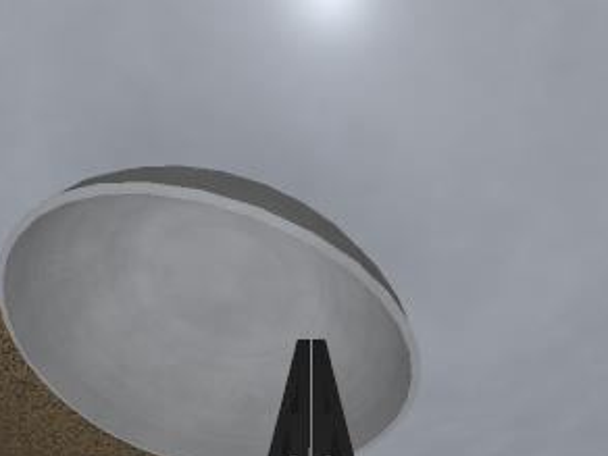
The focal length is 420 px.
**Question:** Report the depth value at the surface at (x=207, y=92).
**Answer:** 13.3 centimeters

**Question:** Estimate depth: the bowl seen at (x=200, y=313).
**Answer:** 18.6 centimeters

**Question:** What's farther from the viewpoint: the surface at (x=228, y=76) or the surface at (x=477, y=325)?
**Answer:** the surface at (x=477, y=325)

**Question:** Could you estimate how far the surface at (x=48, y=392) is from the camera?
**Answer:** 154.4 centimeters

**Question:** I want to know how far the surface at (x=452, y=30) is from the camera.
**Answer:** 11.6 centimeters

